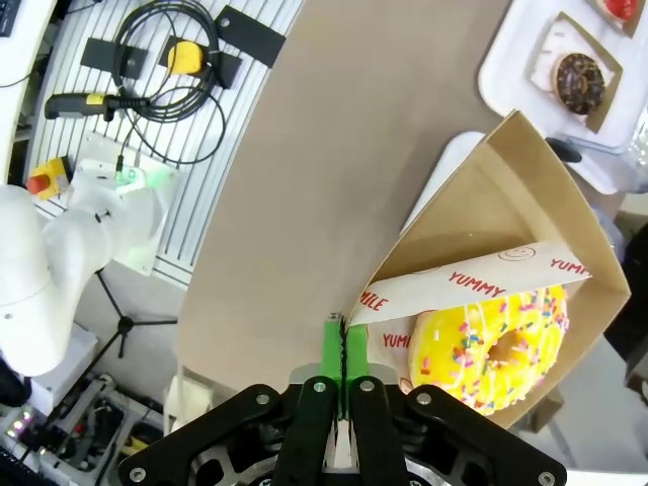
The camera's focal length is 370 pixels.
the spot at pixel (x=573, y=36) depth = 38.8 cm
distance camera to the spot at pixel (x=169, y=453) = 7.7 cm
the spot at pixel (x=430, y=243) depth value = 15.9 cm
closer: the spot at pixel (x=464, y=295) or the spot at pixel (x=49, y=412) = the spot at pixel (x=464, y=295)
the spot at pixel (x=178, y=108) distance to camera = 58.8 cm
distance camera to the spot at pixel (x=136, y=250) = 68.0 cm
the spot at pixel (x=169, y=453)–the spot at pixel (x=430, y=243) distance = 13.1 cm
